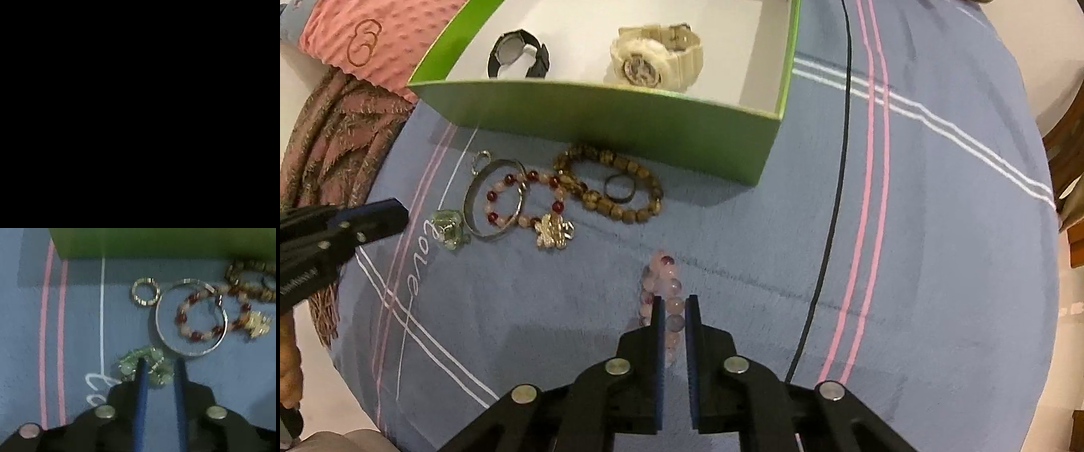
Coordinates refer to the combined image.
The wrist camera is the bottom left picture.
Find the distance between pixel (0, 269) and the green box at (192, 232).
Answer:
Around 157 mm.
From pixel (176, 341), how far is pixel (220, 355)?
Answer:
Roughly 38 mm.
Is the green box at (192, 232) more distant from the camera than 90 mm? True or false?
Answer:
true
How much distance lies between pixel (214, 281) and pixel (253, 410), point to point?
Answer:
Looks like 116 mm.
Pixel (8, 338) — depth?
Answer:
Depth: 172 mm.
